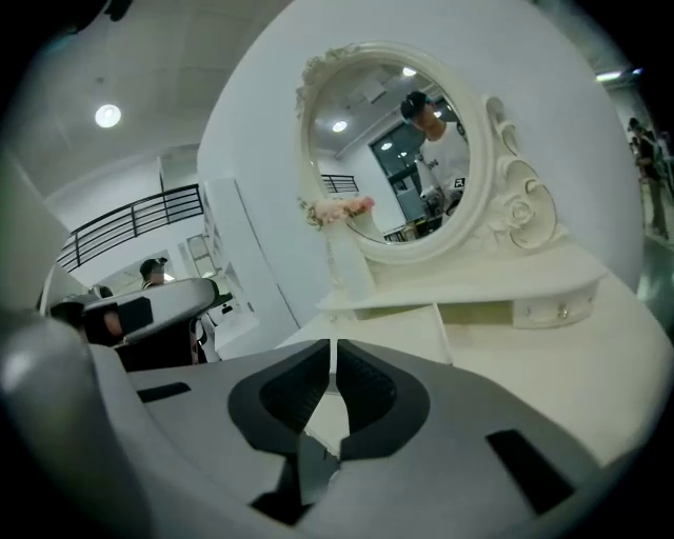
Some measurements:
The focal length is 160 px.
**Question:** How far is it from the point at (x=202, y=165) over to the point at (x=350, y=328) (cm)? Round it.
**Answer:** 289 cm

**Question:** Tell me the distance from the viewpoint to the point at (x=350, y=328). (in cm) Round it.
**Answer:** 36 cm

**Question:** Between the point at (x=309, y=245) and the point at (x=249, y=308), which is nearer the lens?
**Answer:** the point at (x=309, y=245)

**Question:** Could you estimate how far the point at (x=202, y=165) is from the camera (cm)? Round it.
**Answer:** 170 cm

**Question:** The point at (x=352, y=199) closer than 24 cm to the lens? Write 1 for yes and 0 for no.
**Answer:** 0

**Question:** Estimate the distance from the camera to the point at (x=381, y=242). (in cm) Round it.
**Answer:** 47 cm

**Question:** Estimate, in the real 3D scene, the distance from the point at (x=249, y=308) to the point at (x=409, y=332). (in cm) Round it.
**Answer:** 176 cm

